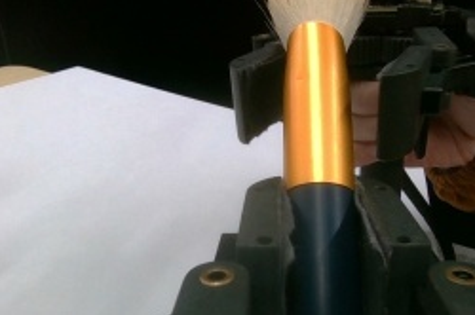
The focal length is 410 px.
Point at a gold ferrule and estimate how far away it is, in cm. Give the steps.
Location: (318, 133)
Edges: (286, 107), (349, 104)
Size in the image = √((349 − 286)² + (107 − 104)²) = 63 px
Actual size ≈ 1.4 cm
Distance = focal length × actual size / size in the image = 410 × 1.4 / 63 = 9.1 cm
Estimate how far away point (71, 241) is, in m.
0.270
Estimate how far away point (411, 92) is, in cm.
10.1
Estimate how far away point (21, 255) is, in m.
0.250
